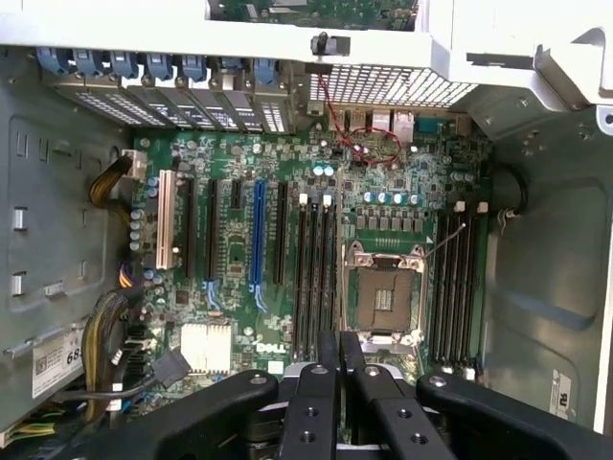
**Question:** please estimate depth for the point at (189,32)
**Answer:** about 0.182 m

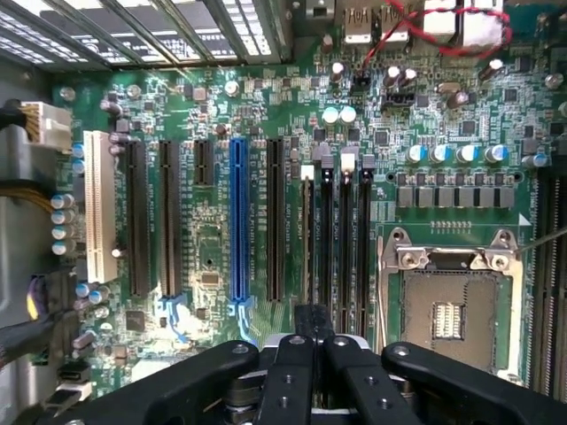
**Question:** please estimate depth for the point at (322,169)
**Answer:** about 0.182 m

